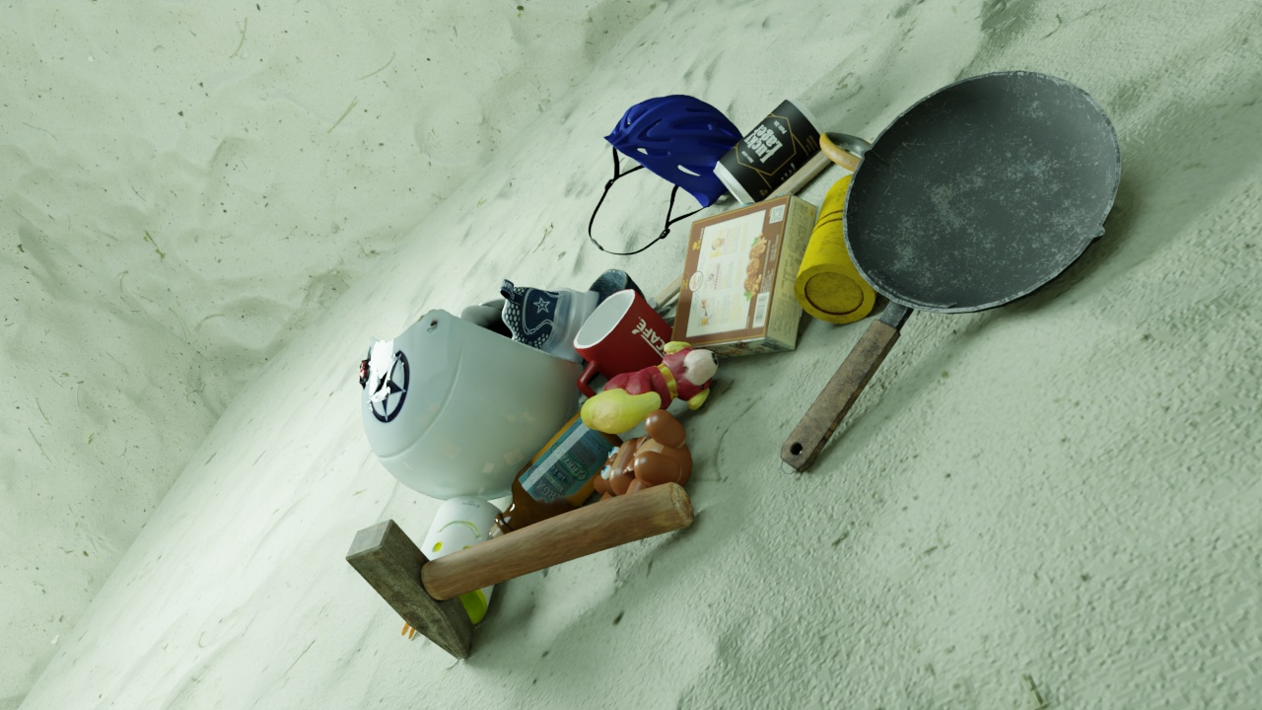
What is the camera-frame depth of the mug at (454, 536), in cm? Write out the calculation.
Edge pixels: (481, 499), (473, 624)
Physical size parallel to the image plane ≈ 12.6 cm
Apparent size = √((481 - 473)² + (624 - 499)²) = 125 px
Focal length ≈ 900 px
Distance from the camera = focal length · physical size / apparent size = 900 · 12.6 / 125 = 90.7 cm
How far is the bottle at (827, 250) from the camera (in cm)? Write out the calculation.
Edge pixels: (831, 186), (860, 320)
Physical size parallel to the image plane ≈ 12.4 cm
Apparent size = √((860 - 831)² + (320 - 186)²) = 137 px
Distance from the camera = focal length · physical size / apparent size = 900 · 12.4 / 137 = 81.5 cm
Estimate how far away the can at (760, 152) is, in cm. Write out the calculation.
Edge pixels: (728, 191), (812, 117)
Physical size parallel to the image plane ≈ 13.7 cm
Apparent size = √((812 - 728)² + (191 - 117)²) = 112 px
Distance from the camera = focal length · physical size / apparent size = 900 · 13.7 / 112 = 110.1 cm
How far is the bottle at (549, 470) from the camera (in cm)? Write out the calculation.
Edge pixels: (596, 431), (496, 536)
Physical size parallel to the image plane ≈ 14.5 cm
Apparent size = √((596 - 496)² + (536 - 431)²) = 145 px
Distance from the camera = focal length · physical size / apparent size = 900 · 14.5 / 145 = 90.0 cm
